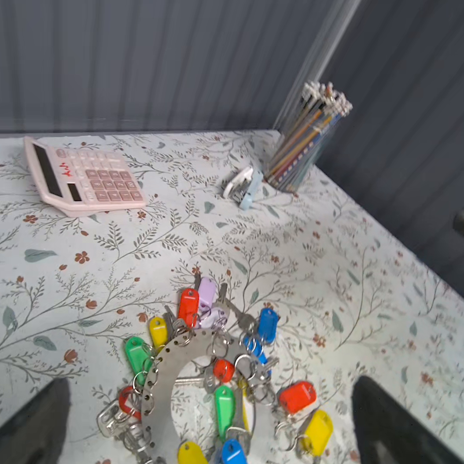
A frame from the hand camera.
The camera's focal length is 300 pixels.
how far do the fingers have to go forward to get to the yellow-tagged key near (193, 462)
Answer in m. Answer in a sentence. Moving straight along its axis, the tool tip reaches the level of the yellow-tagged key near (193, 462) after 0.077 meters.
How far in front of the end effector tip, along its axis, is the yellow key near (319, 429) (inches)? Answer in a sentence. The along-axis distance from the fingertips to the yellow key near (319, 429) works out to 4.7 inches.
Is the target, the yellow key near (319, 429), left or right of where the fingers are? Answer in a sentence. With the gripper as reference, the yellow key near (319, 429) sits to the right.
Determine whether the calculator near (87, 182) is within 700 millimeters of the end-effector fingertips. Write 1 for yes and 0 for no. 1
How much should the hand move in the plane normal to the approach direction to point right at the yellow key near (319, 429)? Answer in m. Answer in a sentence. Move the gripper 0.114 meters to the right and 0.222 meters down.
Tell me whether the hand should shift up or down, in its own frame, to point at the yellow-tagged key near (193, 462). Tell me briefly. Move the gripper down.
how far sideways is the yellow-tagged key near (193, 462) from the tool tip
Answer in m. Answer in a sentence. The TCP must translate sideways to align with the yellow-tagged key near (193, 462), by 0.012 meters to the left.
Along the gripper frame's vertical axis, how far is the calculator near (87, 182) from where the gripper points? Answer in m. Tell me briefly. Shift 0.045 meters down.
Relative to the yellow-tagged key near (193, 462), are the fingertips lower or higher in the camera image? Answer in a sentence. The fingertips are higher in the camera image.
